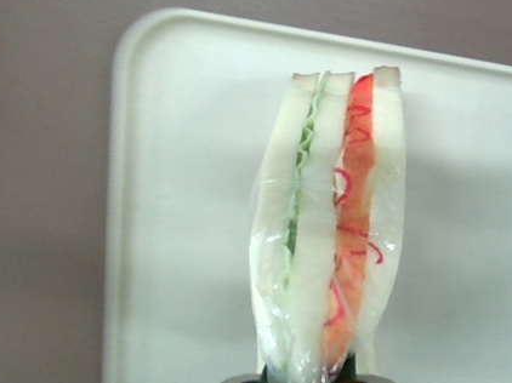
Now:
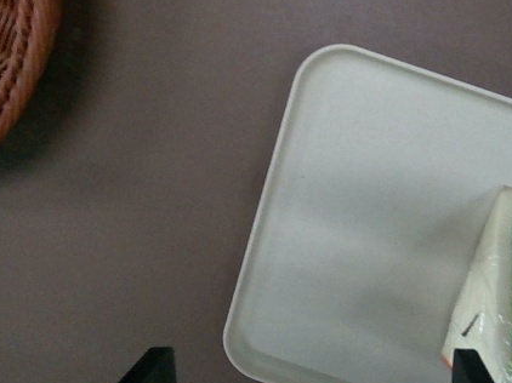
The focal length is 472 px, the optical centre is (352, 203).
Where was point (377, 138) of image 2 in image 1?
[248, 128]
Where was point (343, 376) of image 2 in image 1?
out of view
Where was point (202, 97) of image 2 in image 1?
[4, 111]
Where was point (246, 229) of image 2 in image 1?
[107, 272]
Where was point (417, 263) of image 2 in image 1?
hidden
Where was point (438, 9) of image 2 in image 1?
out of view
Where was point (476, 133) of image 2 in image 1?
hidden
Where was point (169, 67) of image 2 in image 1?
out of view
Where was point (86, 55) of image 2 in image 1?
out of view
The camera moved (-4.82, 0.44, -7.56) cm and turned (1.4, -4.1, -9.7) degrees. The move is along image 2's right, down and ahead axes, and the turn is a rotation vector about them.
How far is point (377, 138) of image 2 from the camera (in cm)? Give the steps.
In image 1: (248, 128)
Lens distortion: small
Without the rotation = (248, 128) rotated by (-1.4, 4.1, 9.7) degrees = (296, 127)
Shift in x = 296 - 377 = -81 px
Pixels from centre = 296 - 352 = -56 px
Depth = (focal length × move right - pixels from centre × move ahead) / shift = (472 × (-4.82) - (-56) × (-7.56)) / (-81) = (-2275.04 - 423.36) / (-81) = -2698.4 / (-81) = 33.3 cm
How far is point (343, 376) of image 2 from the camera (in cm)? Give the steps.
In image 1: out of view, so can't triangulate
Estimated depth ≈ 37.7 cm
